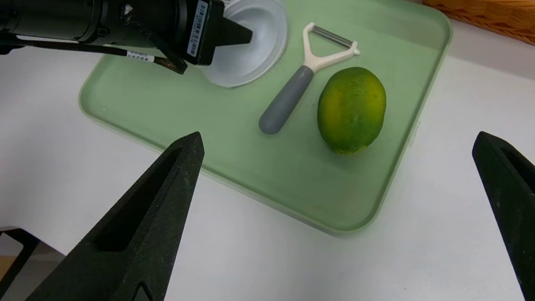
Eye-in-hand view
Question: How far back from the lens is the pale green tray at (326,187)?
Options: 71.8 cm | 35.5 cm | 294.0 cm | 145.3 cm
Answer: 35.5 cm

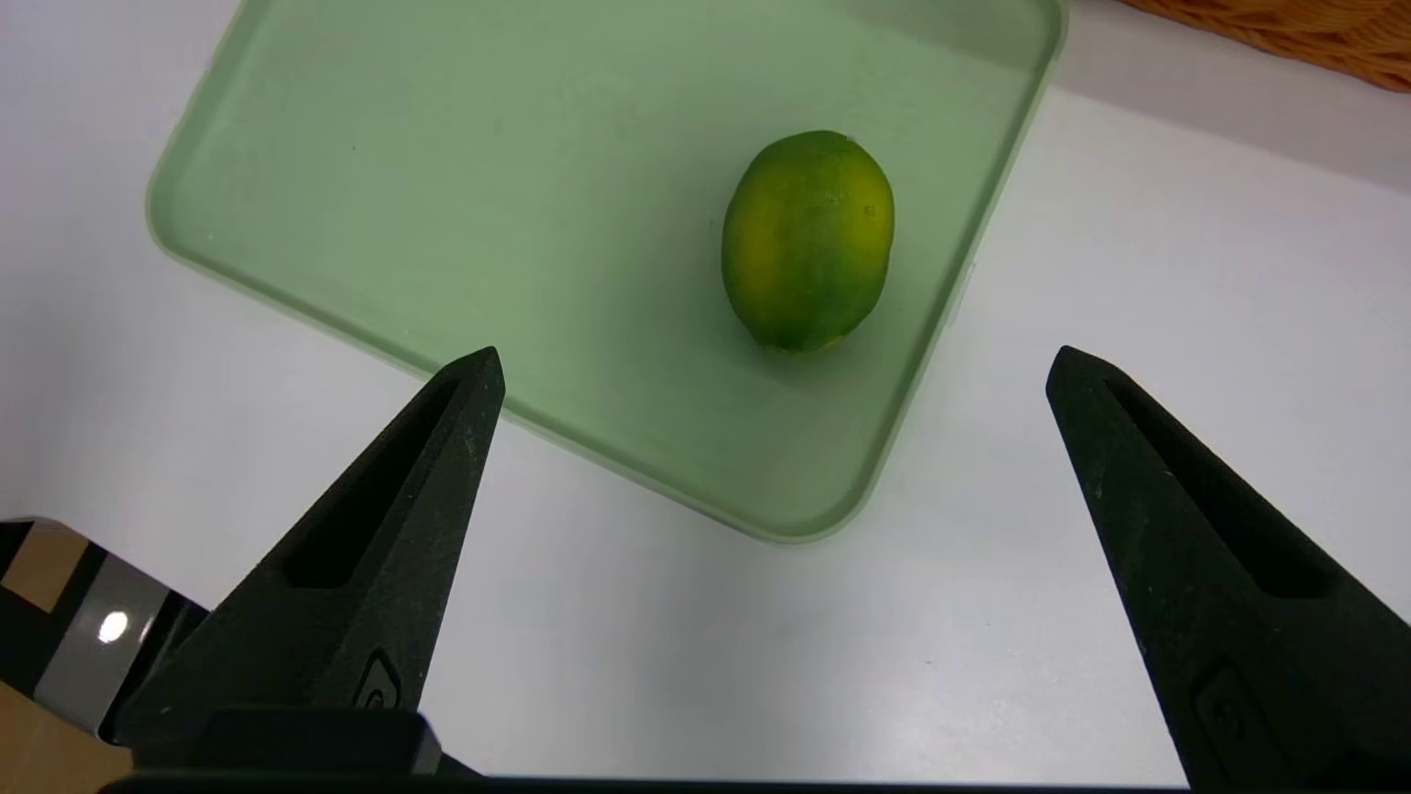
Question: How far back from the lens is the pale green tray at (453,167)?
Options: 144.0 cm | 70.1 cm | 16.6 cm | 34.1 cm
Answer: 34.1 cm

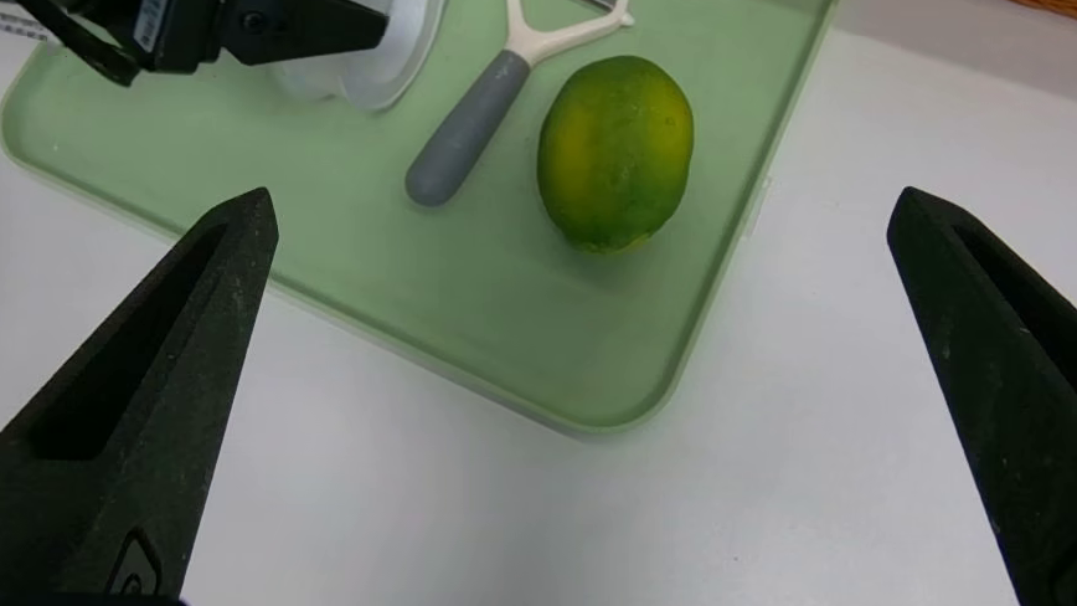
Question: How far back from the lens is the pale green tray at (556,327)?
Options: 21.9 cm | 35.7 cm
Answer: 35.7 cm

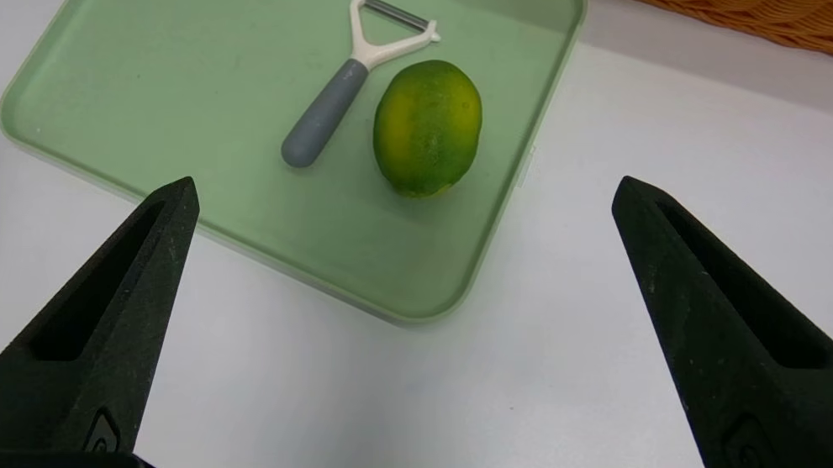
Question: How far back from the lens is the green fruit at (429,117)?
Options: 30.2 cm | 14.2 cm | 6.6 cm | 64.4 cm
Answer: 30.2 cm

